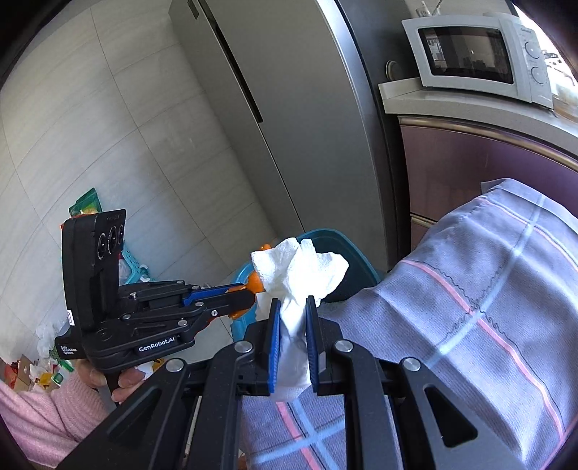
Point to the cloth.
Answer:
[488,311]

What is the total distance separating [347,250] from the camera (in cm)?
32.6

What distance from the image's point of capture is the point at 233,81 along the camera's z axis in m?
0.713

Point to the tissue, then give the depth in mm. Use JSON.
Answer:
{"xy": [300, 269], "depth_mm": 135}

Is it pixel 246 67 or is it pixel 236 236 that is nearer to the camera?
pixel 246 67

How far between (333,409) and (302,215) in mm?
1007

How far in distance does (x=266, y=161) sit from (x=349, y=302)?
950 mm

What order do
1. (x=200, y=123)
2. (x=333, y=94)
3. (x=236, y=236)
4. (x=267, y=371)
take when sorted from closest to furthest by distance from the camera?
1. (x=267, y=371)
2. (x=333, y=94)
3. (x=200, y=123)
4. (x=236, y=236)

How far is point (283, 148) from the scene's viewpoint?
32.17 inches

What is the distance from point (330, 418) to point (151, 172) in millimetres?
1309

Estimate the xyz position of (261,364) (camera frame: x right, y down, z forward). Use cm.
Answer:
(-1.1, 4.2, 7.3)

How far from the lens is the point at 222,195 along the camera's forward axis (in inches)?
51.06

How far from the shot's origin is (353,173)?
625 millimetres

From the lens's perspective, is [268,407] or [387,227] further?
[387,227]

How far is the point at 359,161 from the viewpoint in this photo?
568 millimetres

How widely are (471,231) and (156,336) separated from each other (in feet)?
0.926

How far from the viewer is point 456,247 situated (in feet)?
0.558

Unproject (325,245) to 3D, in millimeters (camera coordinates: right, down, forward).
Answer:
(58, -9, 371)

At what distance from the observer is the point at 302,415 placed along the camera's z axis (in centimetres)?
12.7
